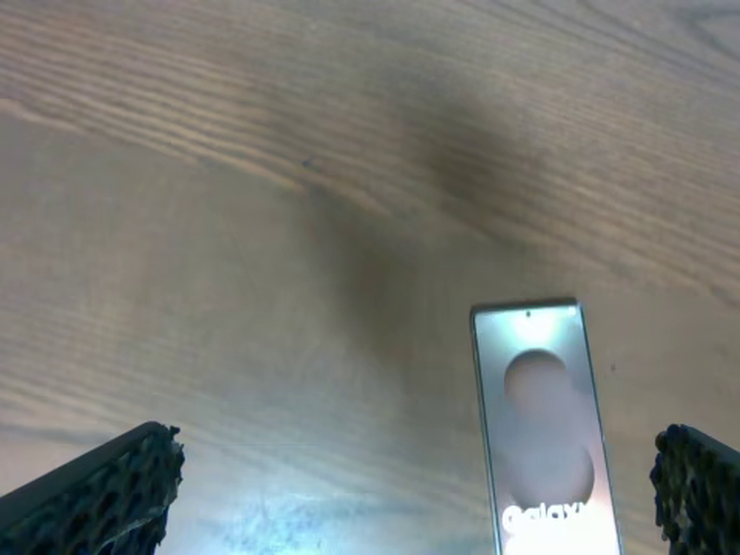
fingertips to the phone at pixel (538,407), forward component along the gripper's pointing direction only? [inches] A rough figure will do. 7 inches
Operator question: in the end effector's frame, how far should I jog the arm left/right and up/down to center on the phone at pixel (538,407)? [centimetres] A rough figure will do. Right 8 centimetres, then down 14 centimetres
